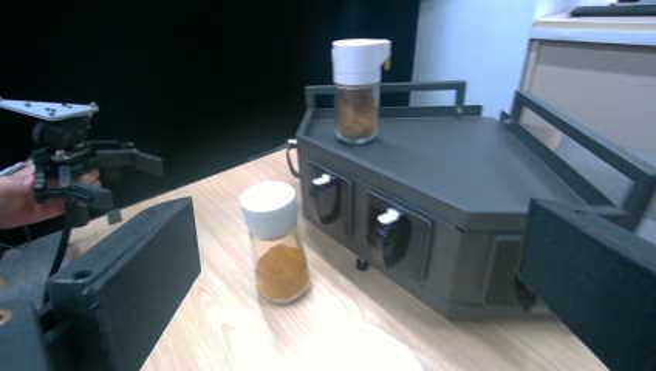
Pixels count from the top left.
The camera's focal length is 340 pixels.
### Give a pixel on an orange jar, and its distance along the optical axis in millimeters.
(277, 245), 362 millimeters

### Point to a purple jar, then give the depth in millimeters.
not found

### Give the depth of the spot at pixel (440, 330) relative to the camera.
about 360 millimeters

